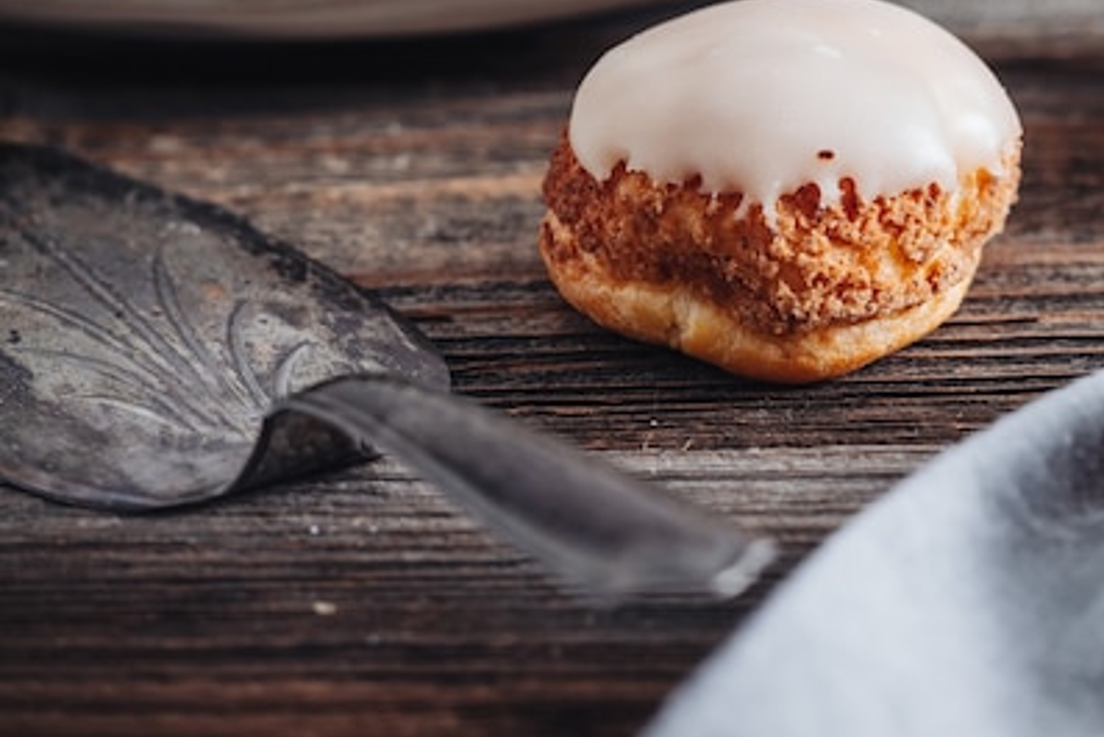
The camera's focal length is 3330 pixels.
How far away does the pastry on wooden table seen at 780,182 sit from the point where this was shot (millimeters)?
Roughly 399mm

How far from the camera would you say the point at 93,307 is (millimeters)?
Roughly 423mm

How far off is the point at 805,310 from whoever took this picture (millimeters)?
Roughly 403mm

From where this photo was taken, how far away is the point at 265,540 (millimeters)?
Roughly 382mm

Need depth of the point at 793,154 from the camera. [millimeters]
Roughly 399mm

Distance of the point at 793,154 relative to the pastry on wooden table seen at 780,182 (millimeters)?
Roughly 4mm

